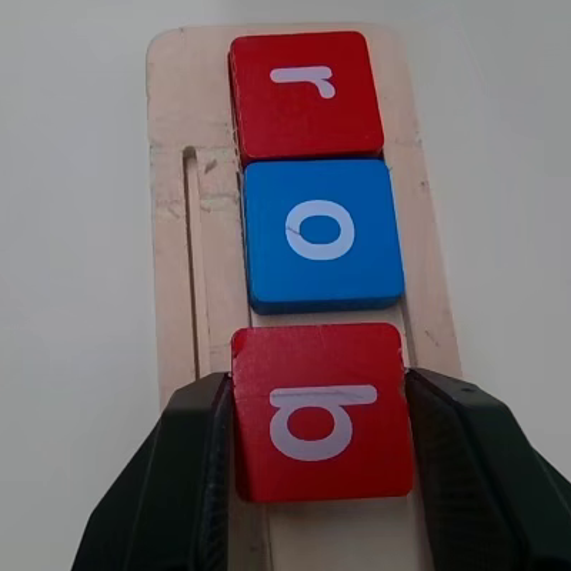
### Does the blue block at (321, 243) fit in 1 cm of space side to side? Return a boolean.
false

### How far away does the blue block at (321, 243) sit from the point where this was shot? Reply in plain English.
The blue block at (321, 243) lies at roughly 4.3 in from the camera.

